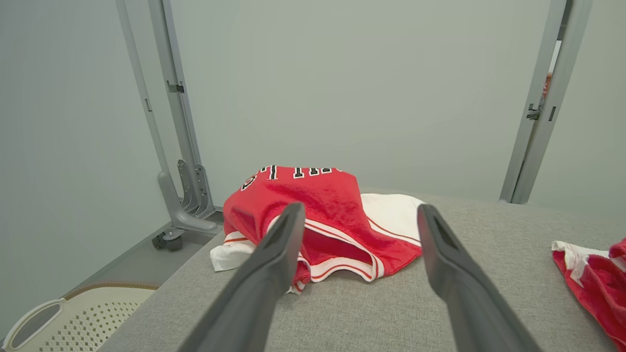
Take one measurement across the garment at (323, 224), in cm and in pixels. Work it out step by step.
Real size ≈ 13.7 cm
Edges: (307, 283), (338, 170)
Size in the image = √((338 − 307)² + (283 − 170)²) = 117 px
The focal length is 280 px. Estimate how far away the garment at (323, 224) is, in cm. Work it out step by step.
Depth = focal length × real size ÷ size in the image = 280 × 13.7 ÷ 117 = 32.8 cm
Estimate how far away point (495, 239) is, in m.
0.367
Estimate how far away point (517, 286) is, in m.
0.292
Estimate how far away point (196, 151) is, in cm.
94.6
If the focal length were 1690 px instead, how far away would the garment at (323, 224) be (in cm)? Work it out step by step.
Depth = focal length × real size ÷ size in the image = 1690 × 13.7 ÷ 117 = 197.9 cm
